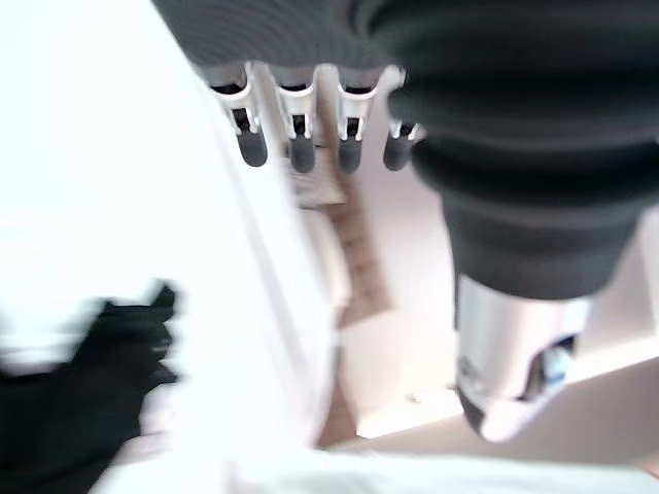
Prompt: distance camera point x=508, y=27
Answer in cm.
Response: 4.9 cm

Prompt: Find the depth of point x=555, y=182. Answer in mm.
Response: 62 mm

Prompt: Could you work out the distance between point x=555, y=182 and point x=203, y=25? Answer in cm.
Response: 8.6 cm

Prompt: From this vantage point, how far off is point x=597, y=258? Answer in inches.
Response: 3.2 in

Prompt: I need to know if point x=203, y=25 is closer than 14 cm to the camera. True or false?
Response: true

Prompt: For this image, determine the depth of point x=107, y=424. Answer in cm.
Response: 22.4 cm

